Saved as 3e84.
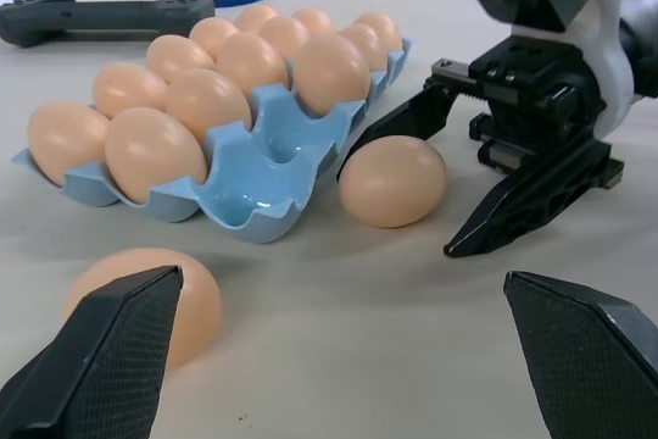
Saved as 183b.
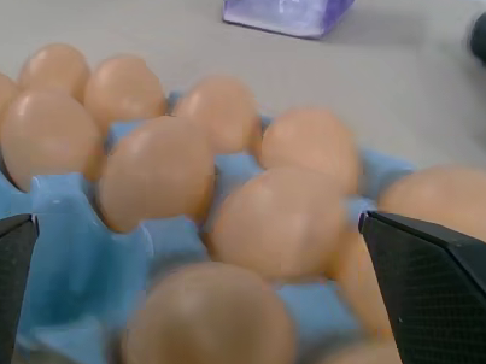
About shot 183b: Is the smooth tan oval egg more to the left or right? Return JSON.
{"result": "left"}

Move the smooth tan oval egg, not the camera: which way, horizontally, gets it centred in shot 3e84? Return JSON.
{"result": "right"}

